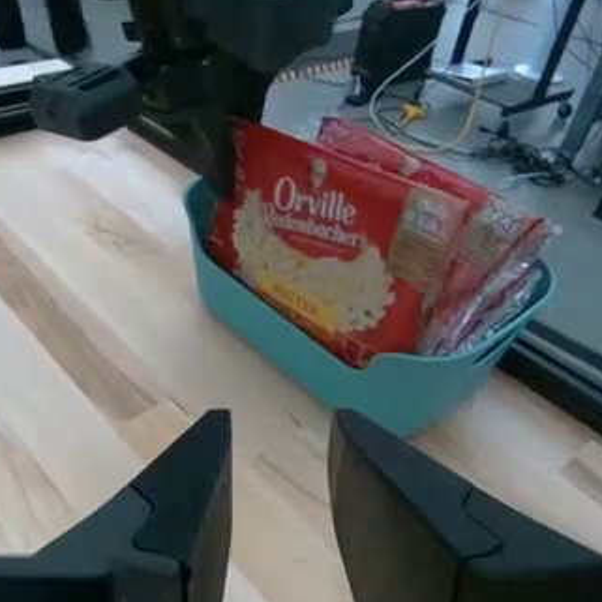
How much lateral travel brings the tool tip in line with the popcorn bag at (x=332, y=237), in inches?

Right 1.7 in

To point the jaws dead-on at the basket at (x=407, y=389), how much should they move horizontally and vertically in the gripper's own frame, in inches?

Right 3.2 in; down 3.1 in

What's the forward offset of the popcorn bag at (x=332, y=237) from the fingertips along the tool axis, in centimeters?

Approx. 21.8 cm

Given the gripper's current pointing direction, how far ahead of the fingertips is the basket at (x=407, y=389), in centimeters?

Approx. 18.1 cm

